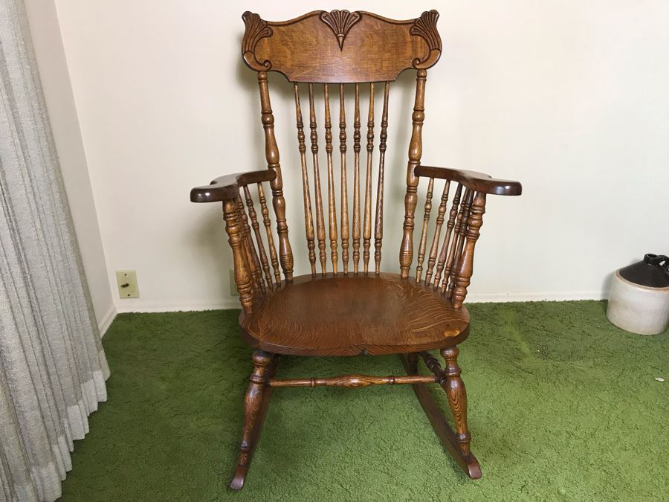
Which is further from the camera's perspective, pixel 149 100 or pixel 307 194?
pixel 149 100

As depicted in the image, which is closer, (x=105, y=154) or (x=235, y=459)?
(x=235, y=459)

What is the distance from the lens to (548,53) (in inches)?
65.7

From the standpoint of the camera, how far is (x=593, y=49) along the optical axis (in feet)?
5.49

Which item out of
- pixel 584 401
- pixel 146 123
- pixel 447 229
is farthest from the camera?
pixel 146 123

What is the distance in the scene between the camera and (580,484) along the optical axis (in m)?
1.14

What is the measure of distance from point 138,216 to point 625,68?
1965 mm

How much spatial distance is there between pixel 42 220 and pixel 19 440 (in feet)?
1.69

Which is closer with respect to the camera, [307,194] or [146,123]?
[307,194]

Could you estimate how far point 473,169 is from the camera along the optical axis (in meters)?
1.80

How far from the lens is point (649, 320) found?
174 cm

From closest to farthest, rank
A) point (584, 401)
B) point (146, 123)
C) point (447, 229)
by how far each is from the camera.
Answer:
point (447, 229)
point (584, 401)
point (146, 123)

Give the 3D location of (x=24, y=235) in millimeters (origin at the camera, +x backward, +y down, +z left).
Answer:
(-1064, -37, 733)

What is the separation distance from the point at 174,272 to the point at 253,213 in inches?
32.5

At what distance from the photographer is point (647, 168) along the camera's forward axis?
72.4 inches

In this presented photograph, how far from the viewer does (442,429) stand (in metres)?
1.26

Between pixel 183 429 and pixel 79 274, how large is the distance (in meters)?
0.55

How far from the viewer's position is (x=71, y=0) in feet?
5.03

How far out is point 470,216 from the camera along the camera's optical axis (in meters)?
1.05

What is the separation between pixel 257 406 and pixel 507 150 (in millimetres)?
1354

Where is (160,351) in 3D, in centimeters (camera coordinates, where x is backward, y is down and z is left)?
(-167, 37, 65)

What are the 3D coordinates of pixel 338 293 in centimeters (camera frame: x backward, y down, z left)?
(-124, 12, -1)

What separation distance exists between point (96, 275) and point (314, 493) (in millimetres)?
1196
